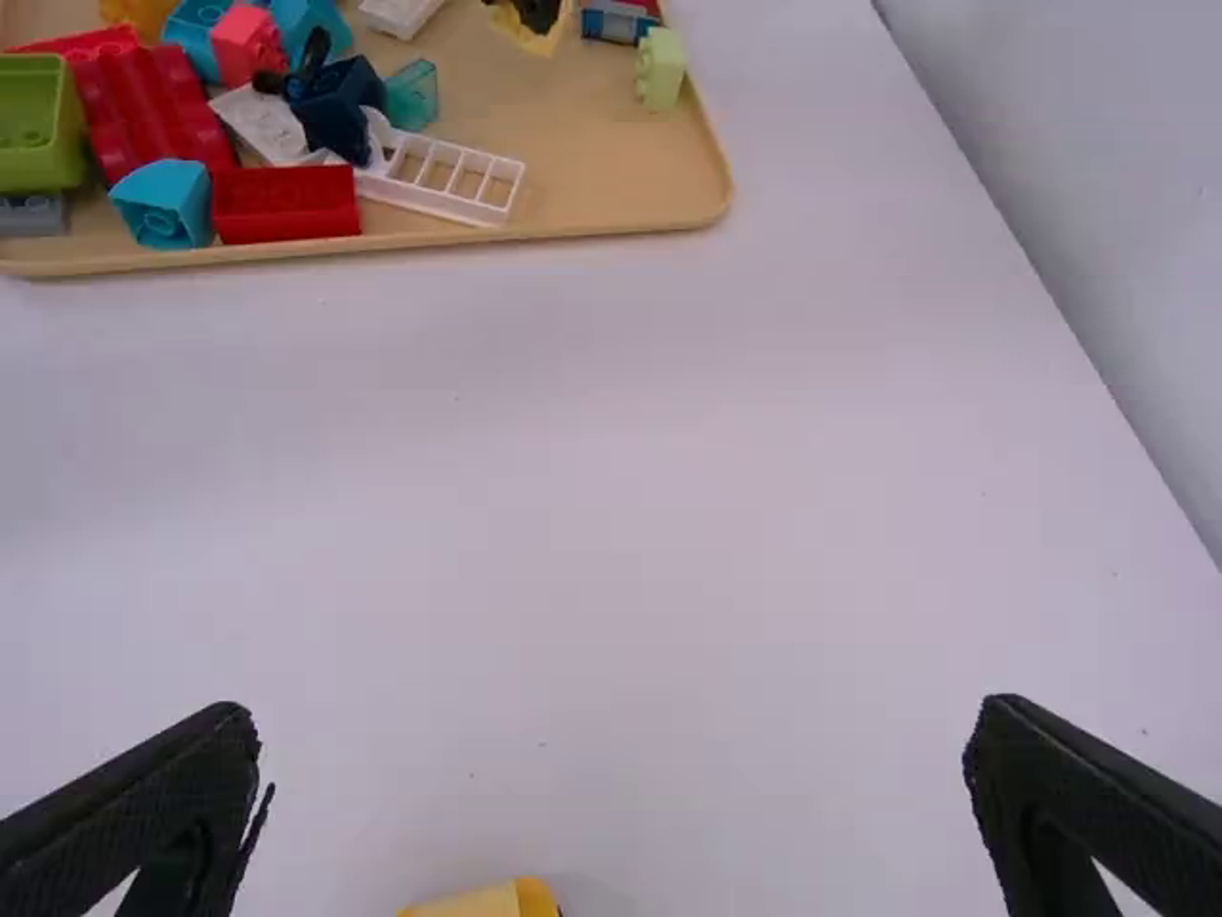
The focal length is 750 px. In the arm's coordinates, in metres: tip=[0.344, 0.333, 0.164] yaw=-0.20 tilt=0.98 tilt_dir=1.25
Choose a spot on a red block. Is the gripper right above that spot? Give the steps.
Red block: at (289, 205)
Where the gripper would land: (532, 837)
Offset right in the image ≈ -0.127 m
Offset up in the image ≈ 0.264 m
Image right, in the arm's axes = (cos(yaw), sin(yaw)) = (cos(-0.20), sin(-0.20)) = (0.980, -0.199)
Image up, in the arm's axes = (-sin(yaw), cos(yaw)) = (0.199, 0.980)
Move = offset right × image right + offset up × image up = -0.127 × (0.980, -0.199) + 0.264 × (0.199, 0.980) = (-0.072, 0.284) m
New position = tip + move = (0.344, 0.333) + (-0.072, 0.284) = (0.272, 0.617) m
Length of the move = √((-0.072)² + 0.284²) = 0.293 m
Lined up (within 0.02 m)? 0.293 ≥ 0.02, so no
